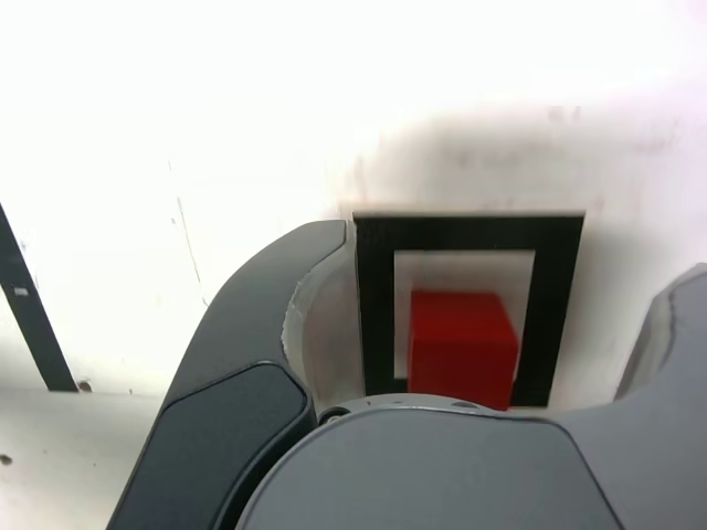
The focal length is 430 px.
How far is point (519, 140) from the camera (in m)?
0.168
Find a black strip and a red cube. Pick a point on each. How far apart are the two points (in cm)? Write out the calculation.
Black strip: at (16, 278), depth ≈ 22.3 cm
Red cube: at (462, 350), depth ≈ 16.5 cm
Gap across the image ≈ 21.9 cm
Depth gap = 22.3 − 16.5 = 5.8 cm
Distance = √(gap across the image² + depth gap²) = √(21.9² + 5.8²) = 22.7 cm
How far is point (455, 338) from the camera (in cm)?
16.5
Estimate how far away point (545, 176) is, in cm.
17.3
